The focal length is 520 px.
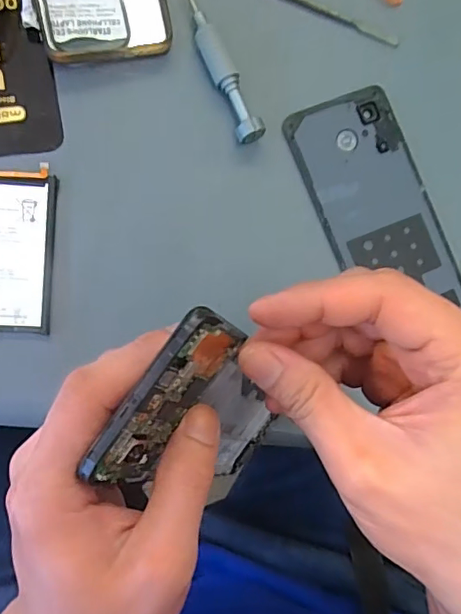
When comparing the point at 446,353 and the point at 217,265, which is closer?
the point at 446,353

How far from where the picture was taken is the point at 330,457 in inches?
7.28

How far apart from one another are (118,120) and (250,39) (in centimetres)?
9.7

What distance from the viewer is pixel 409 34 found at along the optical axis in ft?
1.206

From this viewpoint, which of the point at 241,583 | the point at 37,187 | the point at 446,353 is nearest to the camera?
the point at 446,353

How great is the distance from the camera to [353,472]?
0.180 metres

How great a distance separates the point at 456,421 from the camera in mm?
172

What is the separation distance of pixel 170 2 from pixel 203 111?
7.0cm

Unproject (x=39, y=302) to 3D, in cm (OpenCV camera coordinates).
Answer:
(-11.3, -0.3, 30.5)

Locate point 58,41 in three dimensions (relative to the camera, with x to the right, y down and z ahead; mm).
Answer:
(-107, -164, 325)

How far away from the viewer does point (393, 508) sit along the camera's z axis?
0.580 feet

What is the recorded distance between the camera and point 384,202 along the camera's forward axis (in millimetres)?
350

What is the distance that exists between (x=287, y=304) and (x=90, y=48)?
0.236 m

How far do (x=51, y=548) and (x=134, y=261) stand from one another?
194 millimetres

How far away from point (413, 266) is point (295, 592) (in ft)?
0.844

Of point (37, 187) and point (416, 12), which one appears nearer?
point (37, 187)

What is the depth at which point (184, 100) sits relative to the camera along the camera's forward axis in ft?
1.113

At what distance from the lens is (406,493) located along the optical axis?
175 millimetres

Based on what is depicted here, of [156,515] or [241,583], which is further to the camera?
[241,583]

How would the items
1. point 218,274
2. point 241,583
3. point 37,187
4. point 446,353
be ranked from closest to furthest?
1. point 446,353
2. point 37,187
3. point 218,274
4. point 241,583

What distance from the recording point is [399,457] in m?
0.177

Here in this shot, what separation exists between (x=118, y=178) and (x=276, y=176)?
0.332 feet

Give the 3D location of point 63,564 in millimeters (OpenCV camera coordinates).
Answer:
(-57, 88, 174)
